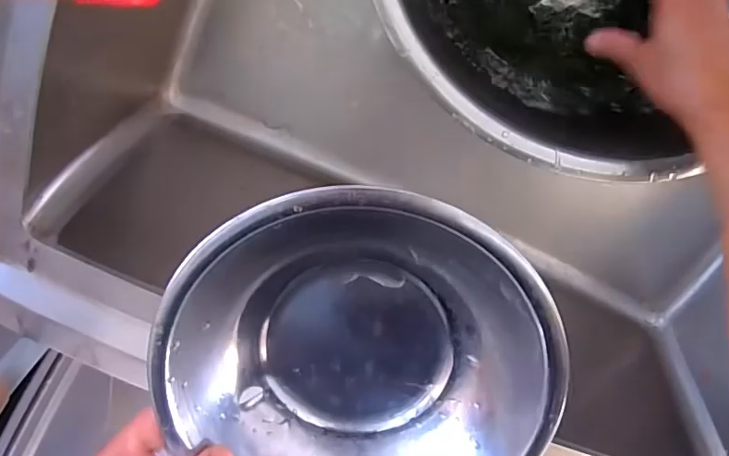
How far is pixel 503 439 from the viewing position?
0.258 meters

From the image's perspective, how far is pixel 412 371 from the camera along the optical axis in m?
0.293

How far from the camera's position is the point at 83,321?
0.345m

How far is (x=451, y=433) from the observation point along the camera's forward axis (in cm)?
29.0

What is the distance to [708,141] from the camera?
324 mm

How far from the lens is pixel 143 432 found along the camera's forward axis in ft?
0.808

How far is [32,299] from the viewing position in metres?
0.345

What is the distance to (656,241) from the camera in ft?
1.988
